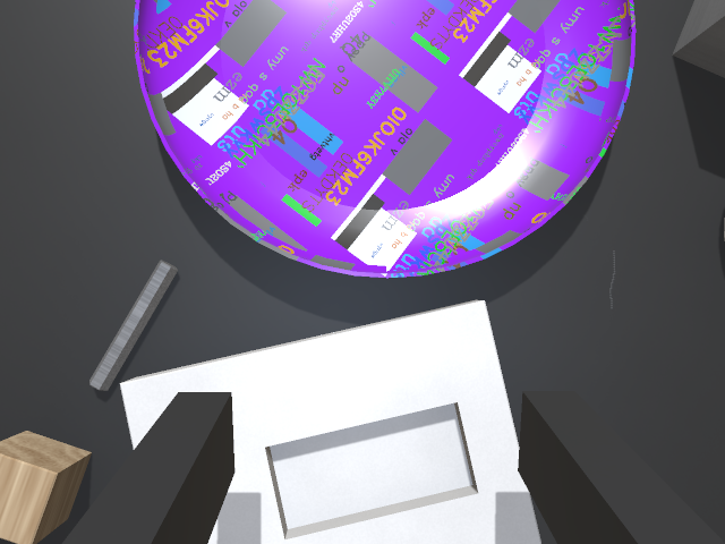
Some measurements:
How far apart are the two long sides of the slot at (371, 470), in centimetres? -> 3.0 cm
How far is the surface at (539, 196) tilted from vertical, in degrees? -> 54 degrees
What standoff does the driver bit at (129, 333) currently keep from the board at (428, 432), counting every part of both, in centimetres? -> 0.5 cm
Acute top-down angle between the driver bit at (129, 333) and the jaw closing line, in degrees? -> 61 degrees
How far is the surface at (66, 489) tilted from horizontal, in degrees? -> 90 degrees
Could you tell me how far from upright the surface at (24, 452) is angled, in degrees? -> 0 degrees
